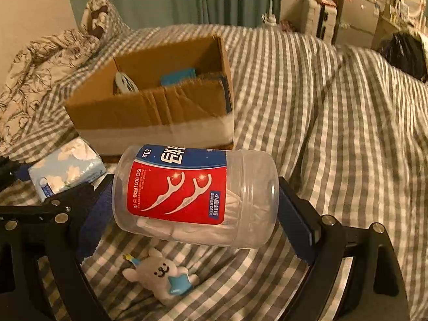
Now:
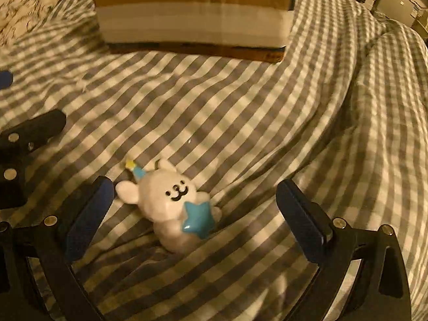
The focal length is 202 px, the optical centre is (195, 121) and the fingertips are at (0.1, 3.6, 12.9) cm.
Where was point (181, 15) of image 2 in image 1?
[142, 136]
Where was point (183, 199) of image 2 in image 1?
[166, 275]
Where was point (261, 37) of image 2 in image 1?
[210, 140]
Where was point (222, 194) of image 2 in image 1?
[199, 263]
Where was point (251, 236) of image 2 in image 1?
[216, 290]
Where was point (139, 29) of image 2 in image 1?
[112, 146]
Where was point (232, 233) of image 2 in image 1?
[201, 290]
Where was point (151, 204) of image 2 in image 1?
[146, 280]
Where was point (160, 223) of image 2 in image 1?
[154, 290]
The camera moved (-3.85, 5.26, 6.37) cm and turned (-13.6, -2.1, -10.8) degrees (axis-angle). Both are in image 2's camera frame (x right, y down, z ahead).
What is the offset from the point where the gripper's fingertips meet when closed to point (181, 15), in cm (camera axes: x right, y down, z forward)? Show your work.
In image 1: (142, 136)
Lens distortion: too large to triangulate
Depth ≈ 17.8 cm
Right of the camera ≈ -1.4 cm
Down from the camera ≈ -10.3 cm
Offset = (right, down, depth) − fingertips = (-1.4, -10.3, 17.8) − (0.1, 3.6, 12.9) = (-1.5, -13.9, 4.9) cm
Is that point where the fingertips would close? no
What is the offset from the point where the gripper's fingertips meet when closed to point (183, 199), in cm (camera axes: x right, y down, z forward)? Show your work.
In image 1: (166, 275)
Lens distortion: too large to triangulate
Depth ≈ 12.5 cm
Right of the camera ≈ -0.8 cm
Down from the camera ≈ 5.1 cm
Offset = (right, down, depth) − fingertips = (-0.8, 5.1, 12.5) − (0.1, 3.6, 12.9) = (-0.9, 1.5, -0.4) cm
Is that point where the fingertips would close? maybe
